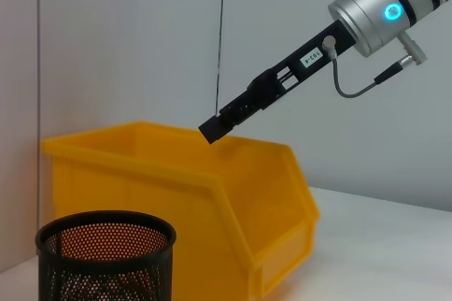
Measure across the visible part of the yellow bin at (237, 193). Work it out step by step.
Actual size ≈ 23.5 cm
Opposite edges: (54, 198), (312, 240)
Size in the image = sqrt((312 - 54)^2 + (240 - 198)^2) = 261 px
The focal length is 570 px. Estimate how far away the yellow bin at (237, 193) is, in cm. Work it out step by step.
Depth = focal length * actual size / size in the image = 570 * 23.5 / 261 = 51.3 cm
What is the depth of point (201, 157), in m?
0.572
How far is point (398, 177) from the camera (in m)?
0.797
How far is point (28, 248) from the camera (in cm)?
54.4
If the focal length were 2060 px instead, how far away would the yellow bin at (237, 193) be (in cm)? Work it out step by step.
Depth = focal length * actual size / size in the image = 2060 * 23.5 / 261 = 185.5 cm
